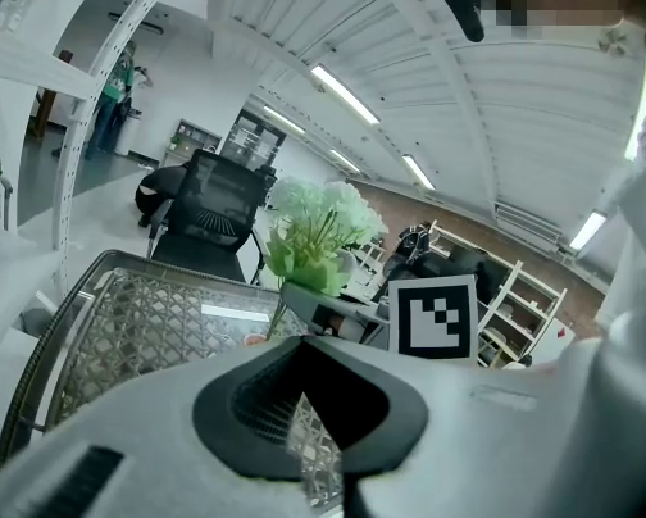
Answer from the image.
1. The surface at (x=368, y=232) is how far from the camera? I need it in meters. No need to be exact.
0.22
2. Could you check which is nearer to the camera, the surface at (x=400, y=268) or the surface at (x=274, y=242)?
surface at (x=274, y=242)
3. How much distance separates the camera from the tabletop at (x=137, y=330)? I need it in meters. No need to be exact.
0.25
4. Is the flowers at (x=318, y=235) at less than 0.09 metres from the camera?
No.
